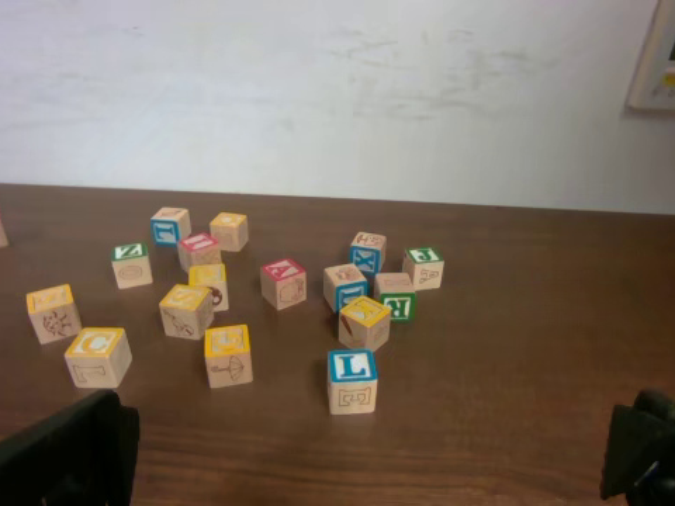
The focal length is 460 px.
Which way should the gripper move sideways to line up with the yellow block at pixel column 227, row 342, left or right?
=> left
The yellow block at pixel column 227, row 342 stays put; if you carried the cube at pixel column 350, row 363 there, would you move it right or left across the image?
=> left
